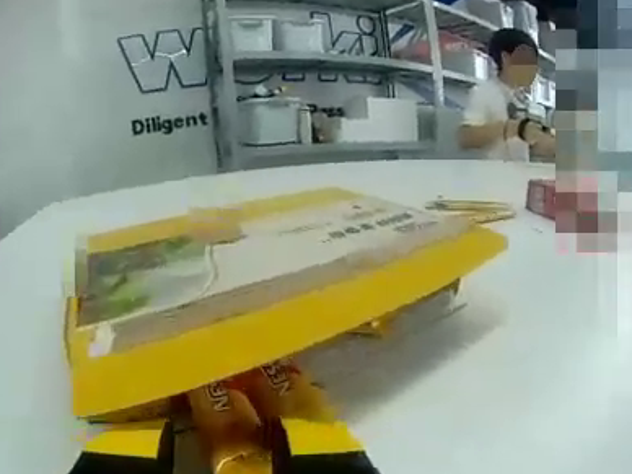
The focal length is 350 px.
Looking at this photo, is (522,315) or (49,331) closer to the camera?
(49,331)

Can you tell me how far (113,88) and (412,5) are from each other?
2.291 m

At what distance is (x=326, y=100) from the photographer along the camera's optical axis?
2534 millimetres

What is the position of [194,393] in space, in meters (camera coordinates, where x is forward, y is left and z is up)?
(0.122, 0.047, -0.063)

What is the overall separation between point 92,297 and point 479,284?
273 mm

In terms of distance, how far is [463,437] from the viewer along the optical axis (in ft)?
0.408

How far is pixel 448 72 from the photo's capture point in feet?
7.517

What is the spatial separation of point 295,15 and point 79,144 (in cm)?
183.3

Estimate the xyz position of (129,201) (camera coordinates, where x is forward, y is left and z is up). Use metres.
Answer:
(0.566, 0.339, 0.072)

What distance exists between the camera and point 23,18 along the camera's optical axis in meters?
1.345

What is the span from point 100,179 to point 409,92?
2.582 metres

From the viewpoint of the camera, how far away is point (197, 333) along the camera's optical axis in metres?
0.110

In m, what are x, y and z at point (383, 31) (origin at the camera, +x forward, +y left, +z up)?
(2.547, -0.674, 1.739)

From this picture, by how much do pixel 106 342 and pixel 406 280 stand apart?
0.123 metres

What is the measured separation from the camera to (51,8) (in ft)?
4.701

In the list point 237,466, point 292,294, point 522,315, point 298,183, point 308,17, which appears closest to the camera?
point 237,466

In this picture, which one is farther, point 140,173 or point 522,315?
point 140,173

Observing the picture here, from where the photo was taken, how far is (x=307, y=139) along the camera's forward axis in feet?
6.615

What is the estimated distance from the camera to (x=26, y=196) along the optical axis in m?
1.726

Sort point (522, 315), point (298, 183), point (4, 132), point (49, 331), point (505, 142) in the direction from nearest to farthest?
point (49, 331)
point (522, 315)
point (298, 183)
point (505, 142)
point (4, 132)

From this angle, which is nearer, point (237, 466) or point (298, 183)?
point (237, 466)

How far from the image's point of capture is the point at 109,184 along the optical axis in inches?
78.92

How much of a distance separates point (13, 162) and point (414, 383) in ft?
8.502
